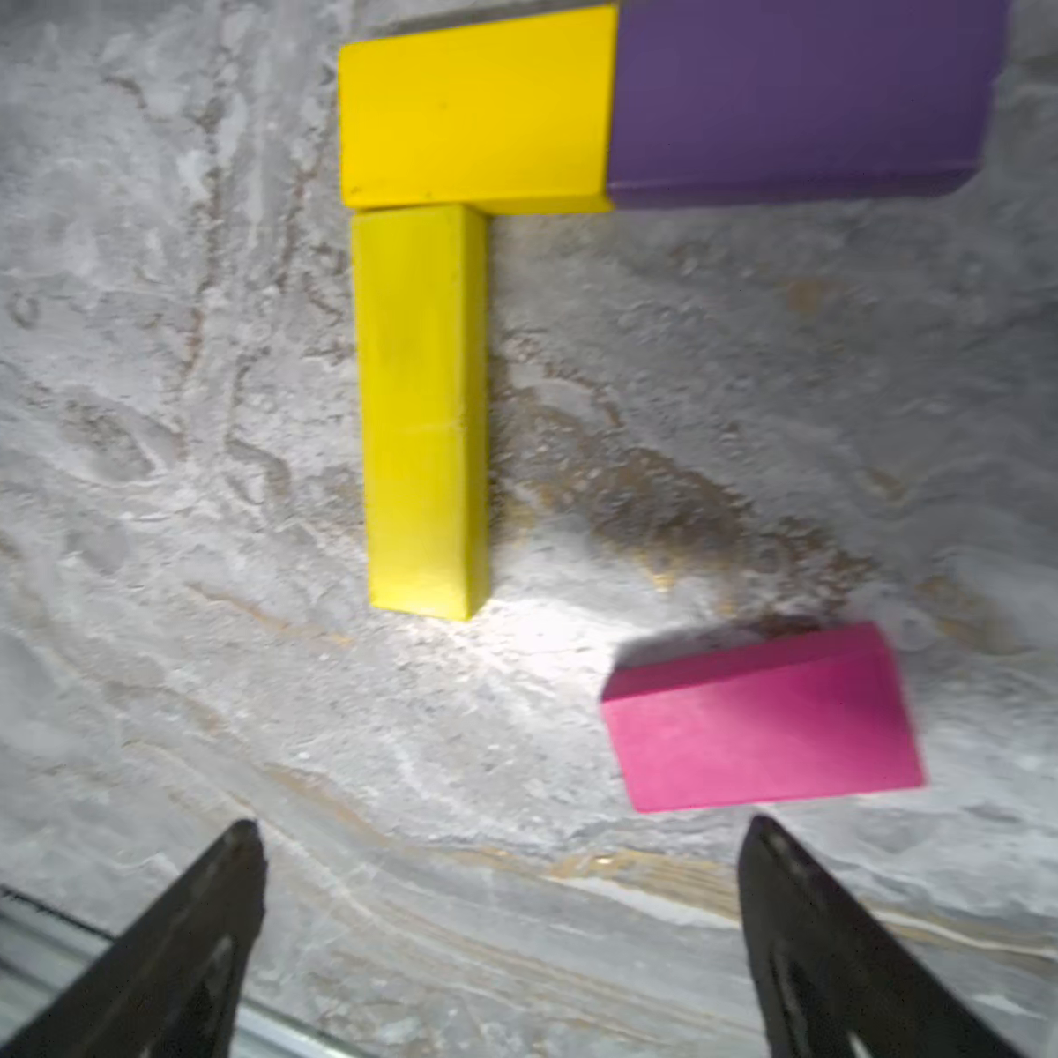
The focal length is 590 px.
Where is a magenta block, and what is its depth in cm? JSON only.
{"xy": [759, 719], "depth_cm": 12.5}
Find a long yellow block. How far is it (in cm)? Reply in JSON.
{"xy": [424, 413], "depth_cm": 14.1}
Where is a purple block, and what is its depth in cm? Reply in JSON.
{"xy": [800, 91], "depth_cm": 10.1}
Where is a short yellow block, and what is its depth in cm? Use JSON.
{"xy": [474, 107], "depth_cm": 12.2}
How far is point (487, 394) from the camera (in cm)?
14.9
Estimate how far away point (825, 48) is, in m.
0.10
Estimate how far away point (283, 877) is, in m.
0.21
